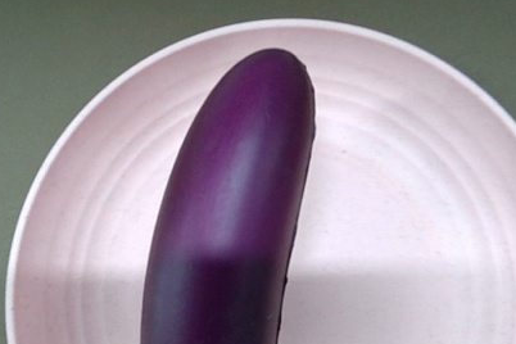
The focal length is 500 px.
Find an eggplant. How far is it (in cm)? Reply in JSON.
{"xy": [230, 207], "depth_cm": 11.8}
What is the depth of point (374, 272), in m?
0.188
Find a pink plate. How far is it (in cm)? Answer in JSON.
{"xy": [433, 334], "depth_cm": 18.5}
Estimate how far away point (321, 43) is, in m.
0.179
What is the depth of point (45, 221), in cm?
18.1
